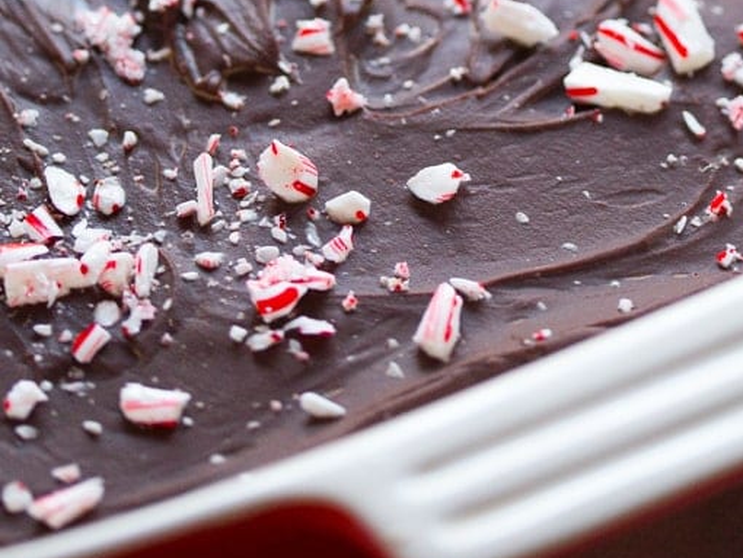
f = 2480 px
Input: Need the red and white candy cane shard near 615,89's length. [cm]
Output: It's 1.4 centimetres long.
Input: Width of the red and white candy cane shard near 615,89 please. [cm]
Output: Around 0.5 centimetres, I'd say.
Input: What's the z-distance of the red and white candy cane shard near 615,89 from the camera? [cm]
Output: Roughly 32.3 centimetres from the viewpoint.
